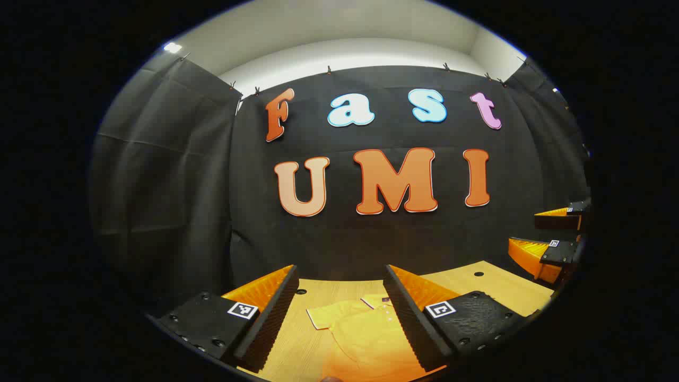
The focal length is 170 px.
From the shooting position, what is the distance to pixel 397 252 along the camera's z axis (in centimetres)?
74.2

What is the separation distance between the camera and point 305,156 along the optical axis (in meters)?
0.861

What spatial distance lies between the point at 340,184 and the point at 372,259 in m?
0.448

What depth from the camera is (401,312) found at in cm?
8.4

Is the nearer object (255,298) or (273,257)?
(255,298)

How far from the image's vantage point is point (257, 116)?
97.3cm

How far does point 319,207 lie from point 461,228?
0.727 metres

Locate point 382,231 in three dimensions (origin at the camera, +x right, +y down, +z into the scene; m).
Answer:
(0.203, 0.195, 0.754)

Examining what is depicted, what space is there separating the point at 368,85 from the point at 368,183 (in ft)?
2.254

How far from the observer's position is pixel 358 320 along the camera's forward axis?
419 mm

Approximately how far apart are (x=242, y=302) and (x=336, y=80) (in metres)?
1.204

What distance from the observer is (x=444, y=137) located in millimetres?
690

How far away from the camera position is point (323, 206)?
82.1 centimetres

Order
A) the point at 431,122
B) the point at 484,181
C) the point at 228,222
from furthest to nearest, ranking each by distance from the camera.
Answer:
the point at 228,222 > the point at 431,122 > the point at 484,181

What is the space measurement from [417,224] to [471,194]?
32.1 cm

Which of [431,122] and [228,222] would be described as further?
[228,222]

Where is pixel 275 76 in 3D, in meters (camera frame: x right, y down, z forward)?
(-0.571, -1.200, 1.080)

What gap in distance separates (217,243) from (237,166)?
1.730 feet

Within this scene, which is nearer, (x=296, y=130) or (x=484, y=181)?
(x=484, y=181)

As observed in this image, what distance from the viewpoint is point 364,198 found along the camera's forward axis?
2.514 ft

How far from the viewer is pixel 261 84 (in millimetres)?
1097

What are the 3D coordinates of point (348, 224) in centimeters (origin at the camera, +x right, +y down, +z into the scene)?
(4.6, 16.2, 79.0)

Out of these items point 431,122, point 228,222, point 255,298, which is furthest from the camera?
point 228,222
